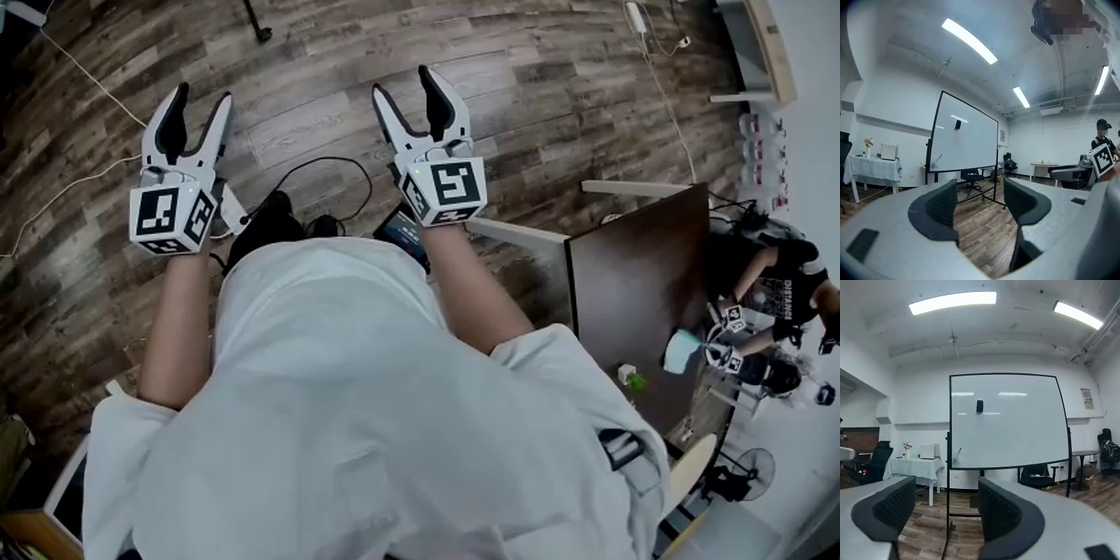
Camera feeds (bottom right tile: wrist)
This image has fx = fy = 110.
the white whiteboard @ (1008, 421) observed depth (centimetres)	107
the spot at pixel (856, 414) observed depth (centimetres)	211
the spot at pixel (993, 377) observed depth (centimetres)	115
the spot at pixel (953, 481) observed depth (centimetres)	216
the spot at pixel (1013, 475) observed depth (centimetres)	224
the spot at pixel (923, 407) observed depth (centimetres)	231
